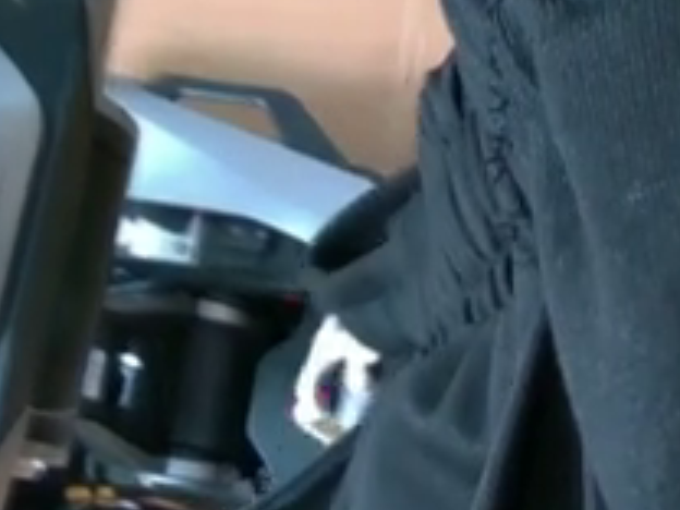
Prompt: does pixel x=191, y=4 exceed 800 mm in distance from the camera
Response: Yes

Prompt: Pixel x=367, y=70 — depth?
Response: 1235 mm

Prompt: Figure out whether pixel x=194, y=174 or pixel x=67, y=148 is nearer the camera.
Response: Pixel x=67, y=148

